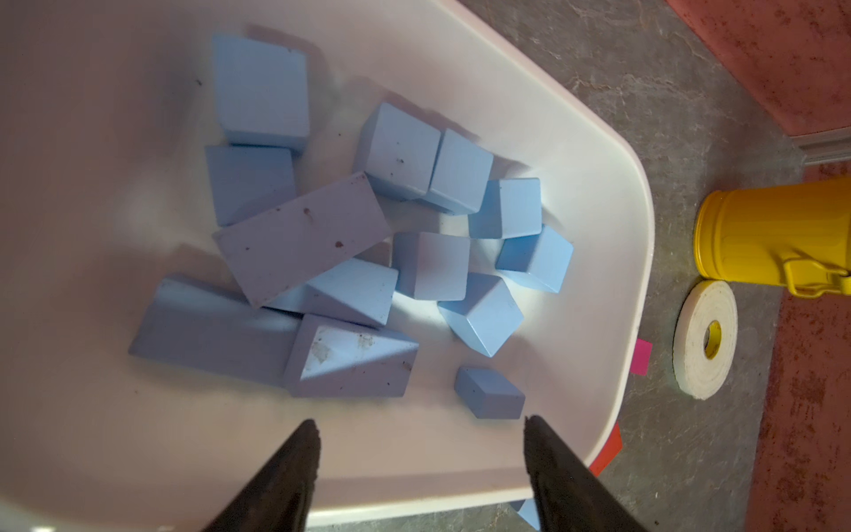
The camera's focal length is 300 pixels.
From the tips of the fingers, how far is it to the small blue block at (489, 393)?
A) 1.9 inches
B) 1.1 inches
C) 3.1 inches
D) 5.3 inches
C

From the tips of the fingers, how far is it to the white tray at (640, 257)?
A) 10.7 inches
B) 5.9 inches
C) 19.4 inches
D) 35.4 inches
B

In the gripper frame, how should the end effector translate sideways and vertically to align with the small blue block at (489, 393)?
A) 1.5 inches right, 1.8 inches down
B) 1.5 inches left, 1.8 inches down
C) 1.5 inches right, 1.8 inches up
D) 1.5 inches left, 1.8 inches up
A

